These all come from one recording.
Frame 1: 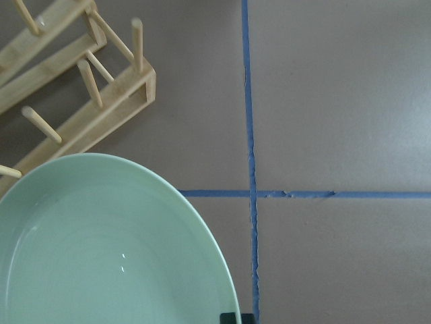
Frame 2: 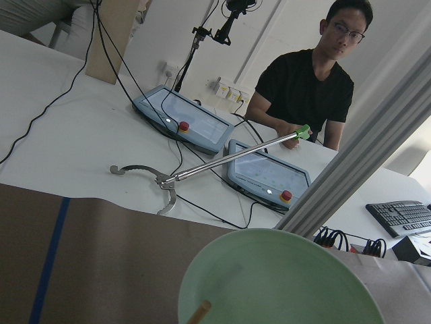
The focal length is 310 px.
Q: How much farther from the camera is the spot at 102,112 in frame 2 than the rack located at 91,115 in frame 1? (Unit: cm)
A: 51.6
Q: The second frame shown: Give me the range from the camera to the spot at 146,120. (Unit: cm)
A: 92.3
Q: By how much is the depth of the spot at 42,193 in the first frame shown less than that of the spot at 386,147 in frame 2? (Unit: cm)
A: 26.6
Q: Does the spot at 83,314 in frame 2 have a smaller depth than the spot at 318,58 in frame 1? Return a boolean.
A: True
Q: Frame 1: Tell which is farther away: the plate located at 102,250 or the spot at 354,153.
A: spot at 354,153
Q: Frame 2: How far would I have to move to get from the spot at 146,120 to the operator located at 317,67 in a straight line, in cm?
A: 93.0
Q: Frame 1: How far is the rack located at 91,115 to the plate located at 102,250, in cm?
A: 19.2
